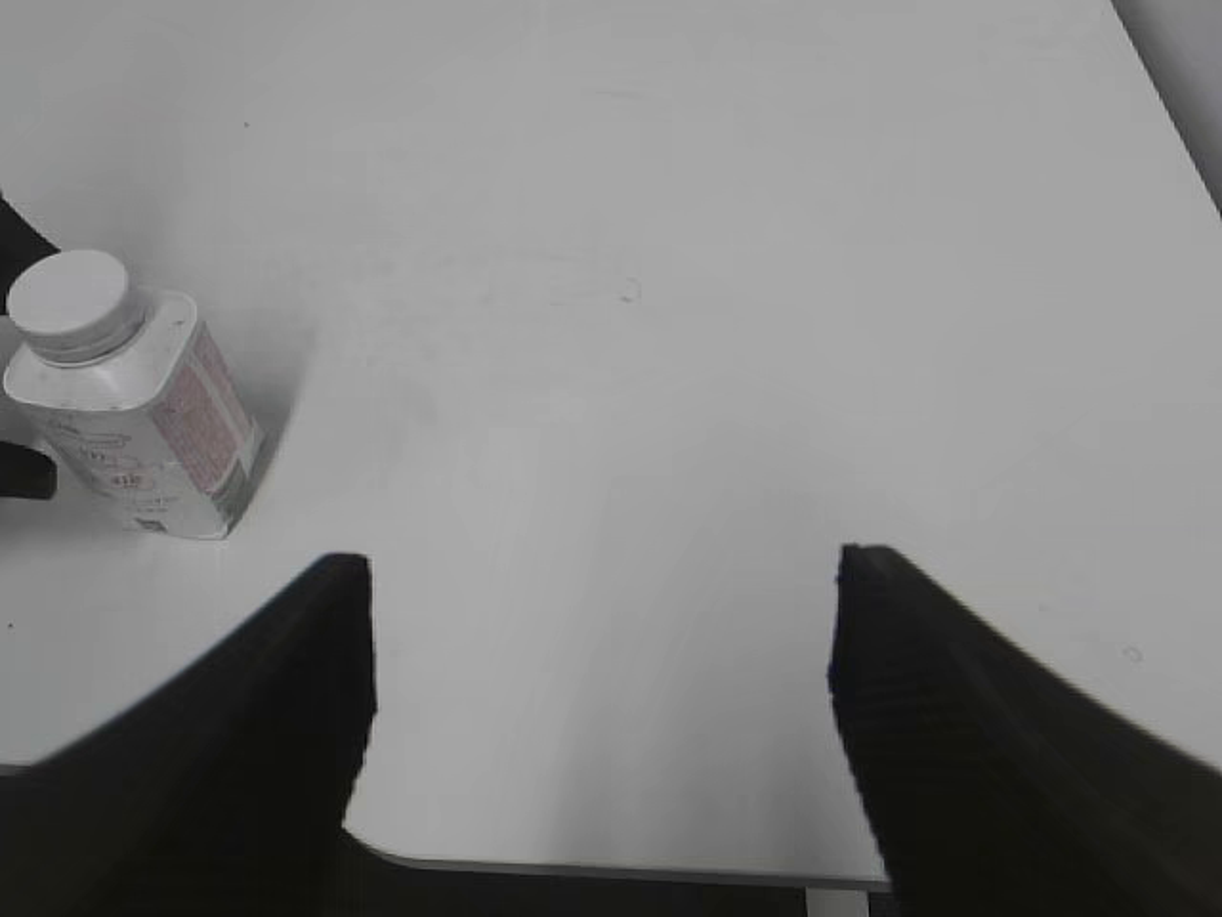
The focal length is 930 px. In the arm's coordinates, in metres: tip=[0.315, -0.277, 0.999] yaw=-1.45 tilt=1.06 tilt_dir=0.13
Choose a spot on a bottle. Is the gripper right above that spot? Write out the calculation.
Bottle: pixel (117, 373)
Spot straight below the gripper: below the image
Error right in the image ≈ -0.167 m
Error up in the image ≈ 0.159 m
Image right, in the arm's axes = (cos(yaw), sin(yaw)) = (cos(-1.45), sin(-1.45)) = (0.121, -0.993)
Image up, in the arm's axes = (-sin(yaw), cos(yaw)) = (0.993, 0.121)
Move = error right · image right + error up · image up = -0.167 · (0.121, -0.993) + 0.159 · (0.993, 0.121) = (0.138, 0.185) m
Target = tip + move = (0.315, -0.277) + (0.138, 0.185) = (0.453, -0.092) m
Distance to move = √(0.138² + 0.185²) = 0.231 m
Lined up (within 0.02 m)? 0.231 ≥ 0.02, so no
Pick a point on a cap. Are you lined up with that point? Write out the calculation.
Cap: pixel (73, 310)
Spot straight below the gripper: below the image
Error right in the image ≈ -0.173 m
Error up in the image ≈ 0.166 m
Image right, in the arm's axes = (cos(yaw), sin(yaw)) = (cos(-1.45), sin(-1.45)) = (0.121, -0.993)
Image up, in the arm's axes = (-sin(yaw), cos(yaw)) = (0.993, 0.121)
Move = error right · image right + error up · image up = -0.173 · (0.121, -0.993) + 0.166 · (0.993, 0.121) = (0.144, 0.192) m
Target = tip + move = (0.315, -0.277) + (0.144, 0.192) = (0.459, -0.085) m
Distance to move = √(0.144² + 0.192²) = 0.240 m
Lined up (within 0.02 m)? 0.240 ≥ 0.02, so no
